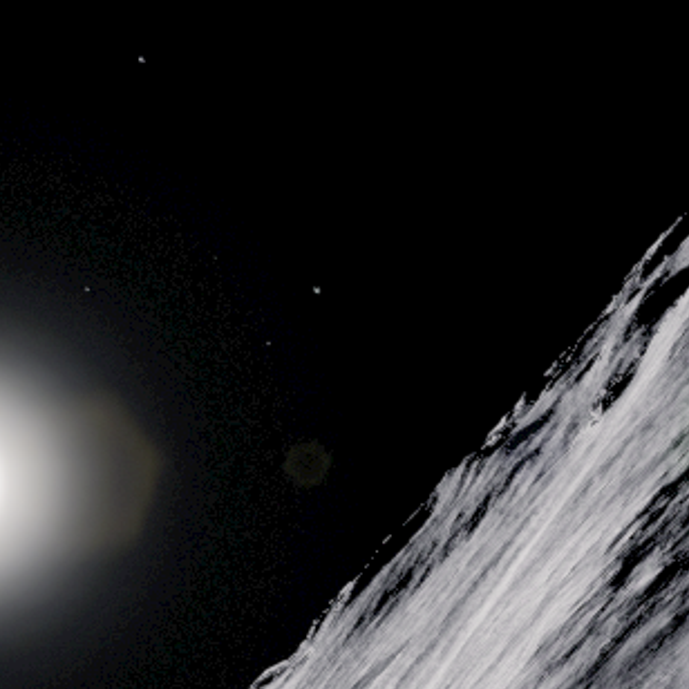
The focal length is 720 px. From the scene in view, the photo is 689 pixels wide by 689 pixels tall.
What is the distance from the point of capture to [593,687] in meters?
14.2

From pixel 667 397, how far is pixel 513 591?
936 inches

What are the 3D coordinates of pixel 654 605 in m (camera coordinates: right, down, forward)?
(7.54, 6.32, 15.97)

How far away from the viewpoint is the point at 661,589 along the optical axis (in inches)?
655

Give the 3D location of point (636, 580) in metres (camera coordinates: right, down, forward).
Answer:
(8.30, 6.69, 18.78)

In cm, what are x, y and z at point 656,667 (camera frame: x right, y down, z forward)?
(607, 626, 1257)

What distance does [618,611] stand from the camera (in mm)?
17601

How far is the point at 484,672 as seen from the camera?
25967 millimetres

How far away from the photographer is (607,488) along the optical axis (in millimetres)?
39986

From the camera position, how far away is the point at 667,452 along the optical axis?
33.8 metres

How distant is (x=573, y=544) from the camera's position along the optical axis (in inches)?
1292

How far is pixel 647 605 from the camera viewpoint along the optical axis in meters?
16.3

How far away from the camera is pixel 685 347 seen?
7093 cm
